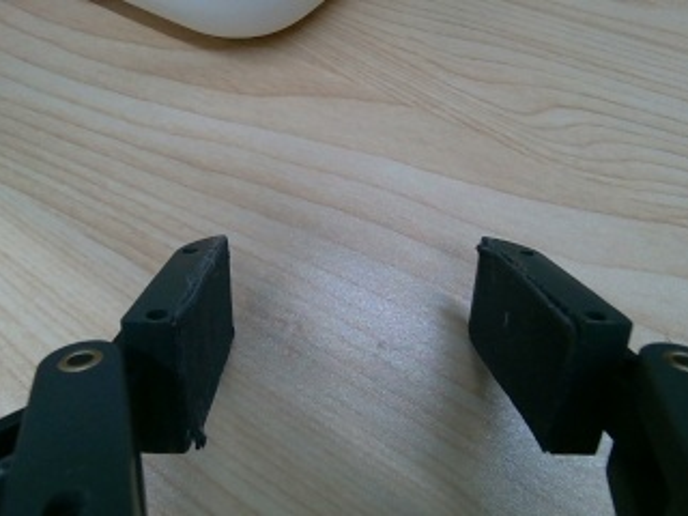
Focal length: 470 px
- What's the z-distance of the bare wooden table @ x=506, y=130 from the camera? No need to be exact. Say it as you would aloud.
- Fourteen centimetres
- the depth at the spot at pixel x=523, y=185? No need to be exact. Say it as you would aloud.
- Thirteen centimetres
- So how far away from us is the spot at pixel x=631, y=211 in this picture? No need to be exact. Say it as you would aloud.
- Thirteen centimetres
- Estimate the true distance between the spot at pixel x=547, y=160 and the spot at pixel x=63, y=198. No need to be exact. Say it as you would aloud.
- Thirteen centimetres
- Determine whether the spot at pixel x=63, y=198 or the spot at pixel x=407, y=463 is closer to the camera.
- The spot at pixel x=407, y=463
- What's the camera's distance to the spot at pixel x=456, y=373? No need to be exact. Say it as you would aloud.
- Ten centimetres
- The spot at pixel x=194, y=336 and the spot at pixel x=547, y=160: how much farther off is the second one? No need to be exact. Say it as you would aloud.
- Seven centimetres
